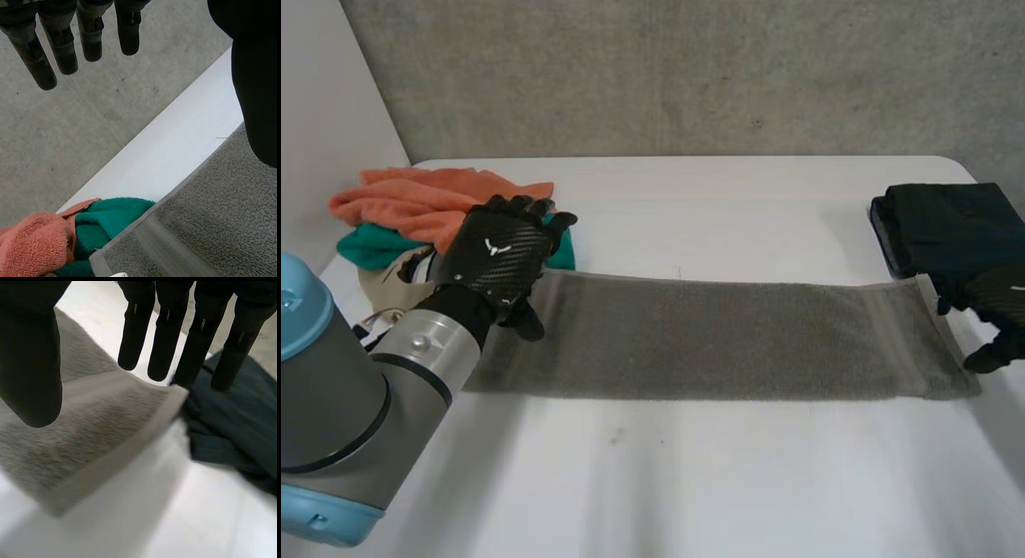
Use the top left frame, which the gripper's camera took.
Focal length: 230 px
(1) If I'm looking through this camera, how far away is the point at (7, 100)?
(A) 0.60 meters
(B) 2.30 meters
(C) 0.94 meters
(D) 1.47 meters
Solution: (A) 0.60 meters
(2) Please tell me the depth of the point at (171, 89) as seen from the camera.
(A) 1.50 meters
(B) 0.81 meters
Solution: (B) 0.81 meters
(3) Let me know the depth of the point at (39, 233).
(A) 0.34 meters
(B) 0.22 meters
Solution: (B) 0.22 meters
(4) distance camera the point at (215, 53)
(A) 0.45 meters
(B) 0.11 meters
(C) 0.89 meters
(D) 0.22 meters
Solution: (C) 0.89 meters
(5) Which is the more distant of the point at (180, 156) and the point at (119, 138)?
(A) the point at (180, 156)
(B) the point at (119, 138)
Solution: (B) the point at (119, 138)
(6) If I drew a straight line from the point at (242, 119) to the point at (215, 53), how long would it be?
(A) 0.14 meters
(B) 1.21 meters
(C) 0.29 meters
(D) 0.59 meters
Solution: (D) 0.59 meters
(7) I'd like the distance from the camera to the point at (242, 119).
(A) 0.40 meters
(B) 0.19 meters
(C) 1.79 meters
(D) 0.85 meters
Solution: (A) 0.40 meters
